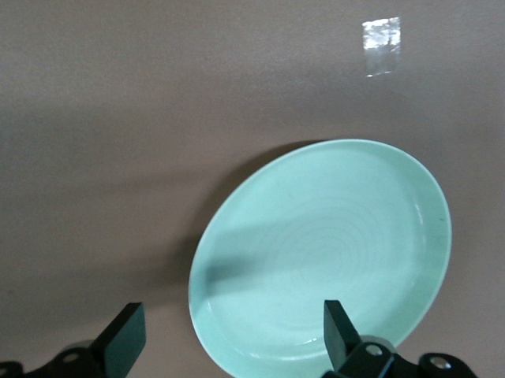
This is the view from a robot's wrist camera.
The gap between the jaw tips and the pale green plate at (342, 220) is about 3.7in.
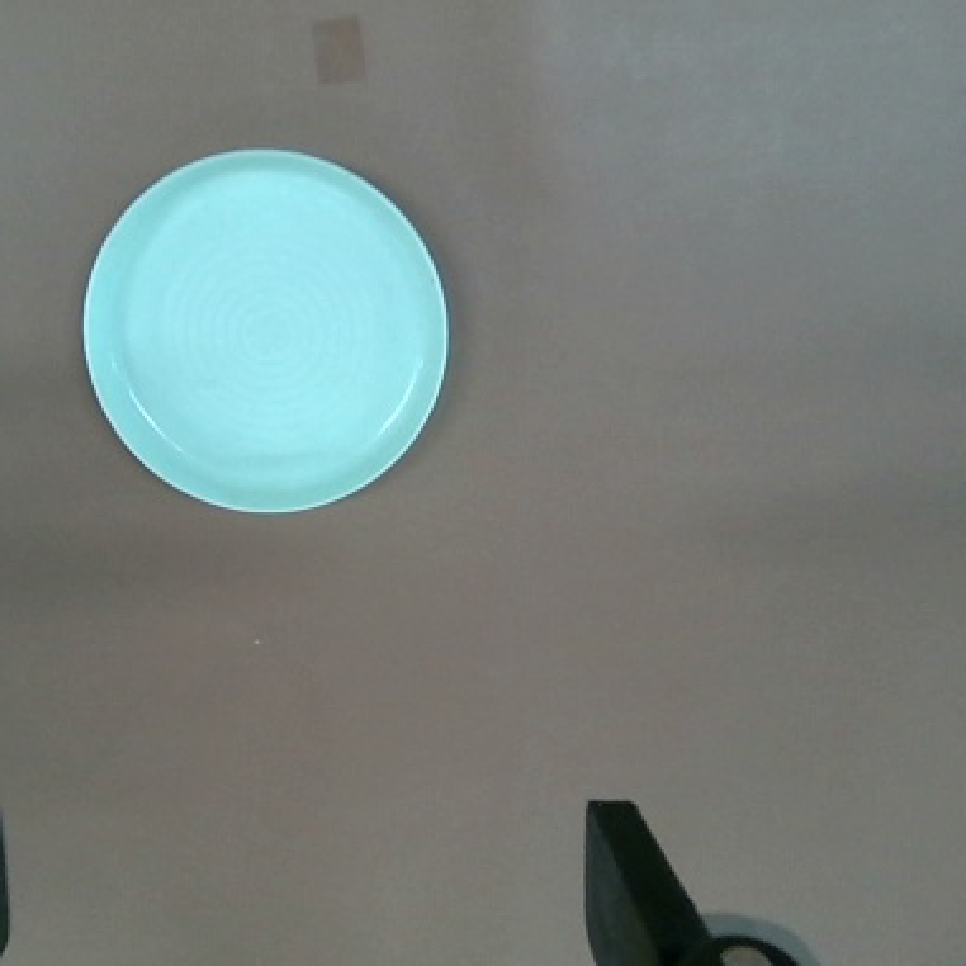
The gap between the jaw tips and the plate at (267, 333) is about 14.7in.
